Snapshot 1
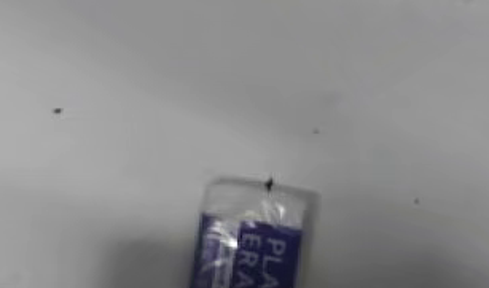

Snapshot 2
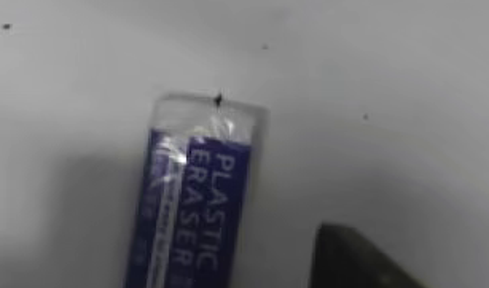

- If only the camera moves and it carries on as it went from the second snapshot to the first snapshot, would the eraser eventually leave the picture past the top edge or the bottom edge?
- the bottom edge
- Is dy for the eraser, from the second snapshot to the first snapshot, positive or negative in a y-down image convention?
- positive
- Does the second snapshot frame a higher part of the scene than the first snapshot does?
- no
